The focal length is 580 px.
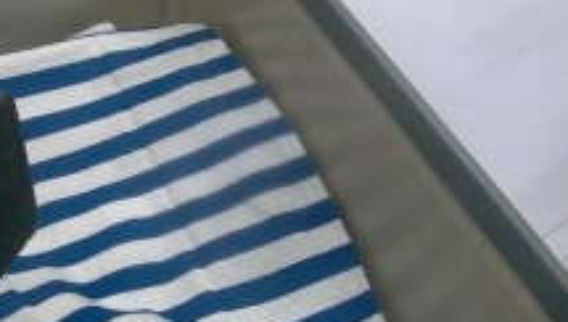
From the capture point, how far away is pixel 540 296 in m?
0.151

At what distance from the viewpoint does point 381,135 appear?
183 millimetres

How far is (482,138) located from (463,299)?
0.132 metres

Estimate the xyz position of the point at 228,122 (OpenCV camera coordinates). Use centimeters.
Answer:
(-2.2, -1.5, 22.2)

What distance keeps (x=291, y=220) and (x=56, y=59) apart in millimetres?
115

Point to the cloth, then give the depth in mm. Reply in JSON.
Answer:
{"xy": [151, 286], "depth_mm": 190}

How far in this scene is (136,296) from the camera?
18.5cm

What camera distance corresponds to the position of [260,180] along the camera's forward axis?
21.2 centimetres

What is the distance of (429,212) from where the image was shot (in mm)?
175

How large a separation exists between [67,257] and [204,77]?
87 millimetres

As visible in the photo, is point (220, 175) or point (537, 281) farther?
point (220, 175)

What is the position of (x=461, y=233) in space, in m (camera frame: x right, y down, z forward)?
(0.051, 0.021, 0.167)

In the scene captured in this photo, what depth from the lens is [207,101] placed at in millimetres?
226

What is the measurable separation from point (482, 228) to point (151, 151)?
0.405ft

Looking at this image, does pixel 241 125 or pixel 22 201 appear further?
pixel 241 125

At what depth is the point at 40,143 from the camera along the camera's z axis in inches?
8.50

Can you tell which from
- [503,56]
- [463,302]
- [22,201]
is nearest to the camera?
[22,201]

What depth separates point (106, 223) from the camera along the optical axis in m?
0.203
